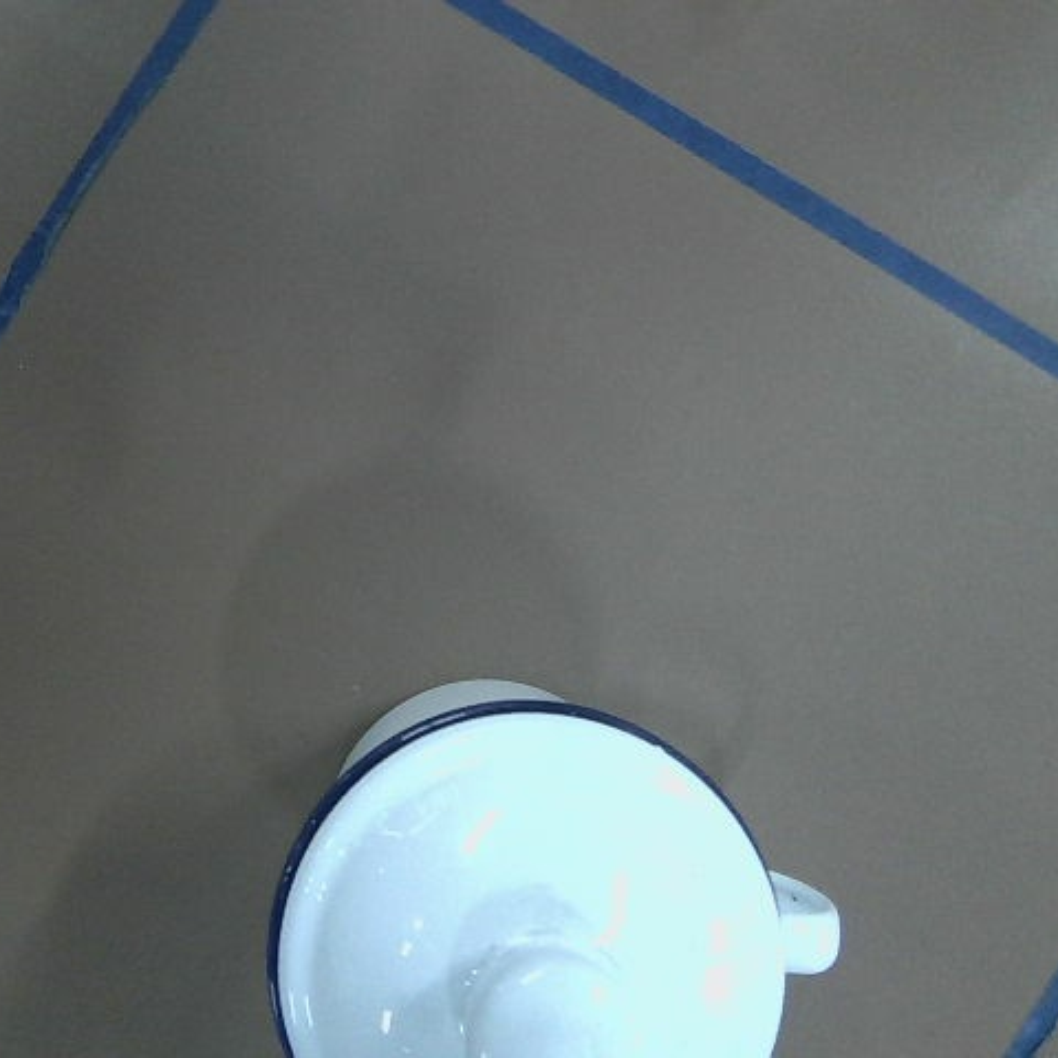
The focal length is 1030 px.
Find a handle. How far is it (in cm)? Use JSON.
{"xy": [803, 920], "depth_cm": 25.7}
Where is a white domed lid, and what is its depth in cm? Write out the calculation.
Location: (541, 871)
Opposite edges: (285, 868), (765, 868)
Size in pixels = 765 - 285 = 480 px
True size ≈ 10.2 cm
Depth = focal length · true size / size in pixels = 1030 · 10.2 / 480 = 21.9 cm
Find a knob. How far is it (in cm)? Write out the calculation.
Location: (532, 1006)
Opposite edges: (468, 1001), (622, 1001)
Size in pixels = 622 - 468 = 154 px
True size ≈ 3.0 cm
Depth = focal length · true size / size in pixels = 1030 · 3.0 / 154 = 20.1 cm
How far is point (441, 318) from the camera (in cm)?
32.3
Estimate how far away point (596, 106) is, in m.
0.325
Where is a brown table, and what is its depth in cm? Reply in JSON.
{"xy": [411, 331], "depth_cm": 32.3}
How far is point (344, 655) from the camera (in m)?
0.319
